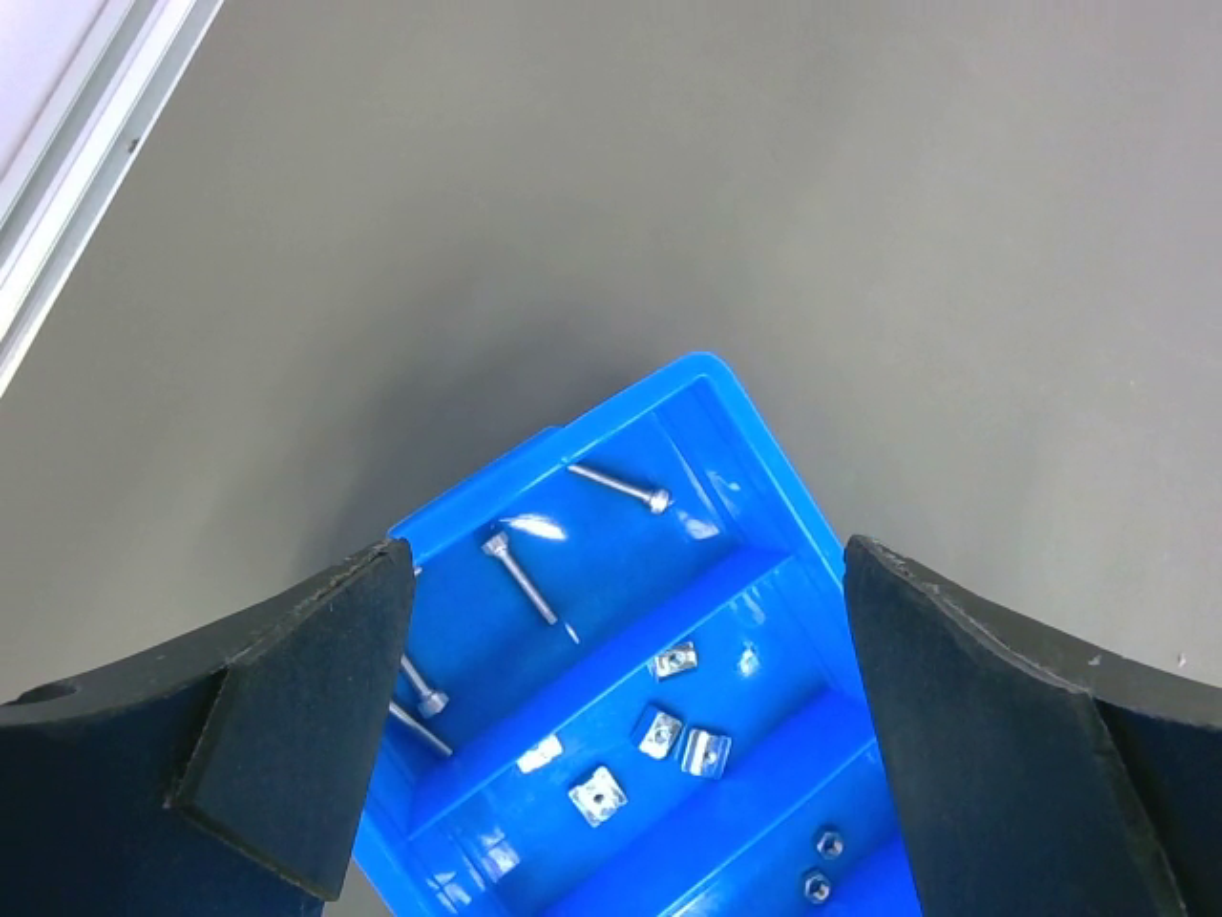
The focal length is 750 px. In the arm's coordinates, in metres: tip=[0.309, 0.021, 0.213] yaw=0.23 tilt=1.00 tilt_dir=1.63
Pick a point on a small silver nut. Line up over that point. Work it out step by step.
Small silver nut: at (816, 887)
Where the gripper would land: (527, 547)
Error right in the picture ≈ 0.139 m
Error up in the picture ≈ -0.163 m
Picture right, in the arm's axes = (cos(yaw), sin(yaw)) = (cos(0.23), sin(0.23)) = (0.974, 0.228)
Picture up, in the arm's axes = (-sin(yaw), cos(yaw)) = (-0.228, 0.974)
Move = error right × picture right + error up × picture up = 0.139 × (0.974, 0.228) + (-0.163) × (-0.228, 0.974) = (0.173, -0.127) m
Target = tip + move = (0.309, 0.021) + (0.173, -0.127) = (0.482, -0.106) m
Length of the move = √(0.173² + (-0.127)²) = 0.215 m
Lined up to begin with (within 0.02 m)? 0.215 ≥ 0.02, so no
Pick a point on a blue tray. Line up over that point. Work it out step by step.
Blue tray: at (732, 572)
Where the gripper would land: (527, 547)
Error right in the picture ≈ 0.086 m
Error up in the picture ≈ -0.011 m
Picture right, in the arm's axes = (cos(yaw), sin(yaw)) = (cos(0.23), sin(0.23)) = (0.974, 0.228)
Picture up, in the arm's axes = (-sin(yaw), cos(yaw)) = (-0.228, 0.974)
Move = error right × picture right + error up × picture up = 0.086 × (0.974, 0.228) + (-0.011) × (-0.228, 0.974) = (0.086, 0.009) m
Target = tip + move = (0.309, 0.021) + (0.086, 0.009) = (0.395, 0.030) m
Length of the move = √(0.086² + 0.009²) = 0.086 m
Lined up to begin with (within 0.02 m)? 0.086 ≥ 0.02, so no
